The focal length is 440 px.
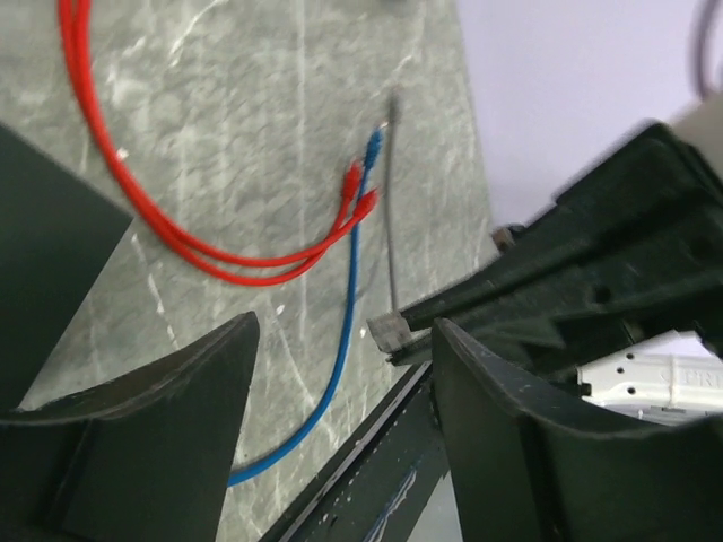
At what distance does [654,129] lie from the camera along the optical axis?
15.5cm

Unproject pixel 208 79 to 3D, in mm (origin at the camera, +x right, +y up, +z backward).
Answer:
(-96, 123, -277)

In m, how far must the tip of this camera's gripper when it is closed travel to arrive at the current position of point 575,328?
0.10

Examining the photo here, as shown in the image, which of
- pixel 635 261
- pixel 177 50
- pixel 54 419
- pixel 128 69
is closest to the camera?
pixel 54 419

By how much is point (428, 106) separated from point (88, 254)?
0.46 meters

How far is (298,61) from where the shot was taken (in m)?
0.35

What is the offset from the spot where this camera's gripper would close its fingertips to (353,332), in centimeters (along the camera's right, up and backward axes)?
(0.0, -3.4, -24.2)

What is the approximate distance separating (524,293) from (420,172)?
37.8cm

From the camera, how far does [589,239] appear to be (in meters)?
0.16

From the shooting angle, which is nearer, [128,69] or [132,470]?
[132,470]

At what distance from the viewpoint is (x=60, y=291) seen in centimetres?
18.0

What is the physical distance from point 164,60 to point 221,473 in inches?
9.28

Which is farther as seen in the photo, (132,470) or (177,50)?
(177,50)

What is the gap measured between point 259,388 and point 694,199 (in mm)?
258

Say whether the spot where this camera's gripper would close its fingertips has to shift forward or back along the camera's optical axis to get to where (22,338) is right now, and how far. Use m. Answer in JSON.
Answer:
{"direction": "forward", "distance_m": 0.019}

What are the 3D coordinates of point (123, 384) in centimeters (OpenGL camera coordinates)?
(-4.7, -2.2, -8.7)

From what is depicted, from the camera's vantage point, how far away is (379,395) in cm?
42.2

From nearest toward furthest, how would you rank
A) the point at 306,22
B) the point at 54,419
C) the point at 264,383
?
the point at 54,419 → the point at 264,383 → the point at 306,22

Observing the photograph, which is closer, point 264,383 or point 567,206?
point 567,206

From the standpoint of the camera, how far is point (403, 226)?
1.574ft

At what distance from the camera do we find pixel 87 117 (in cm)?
21.4

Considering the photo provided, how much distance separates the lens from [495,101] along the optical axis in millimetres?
716

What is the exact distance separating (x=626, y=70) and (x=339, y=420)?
61.2 cm

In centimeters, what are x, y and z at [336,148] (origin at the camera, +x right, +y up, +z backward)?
(-2.1, 10.9, -38.5)

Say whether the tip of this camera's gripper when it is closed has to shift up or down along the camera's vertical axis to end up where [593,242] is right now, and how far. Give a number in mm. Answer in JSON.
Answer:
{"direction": "up", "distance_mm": 29}

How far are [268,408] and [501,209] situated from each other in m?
0.60

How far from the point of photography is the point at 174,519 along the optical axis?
88 mm
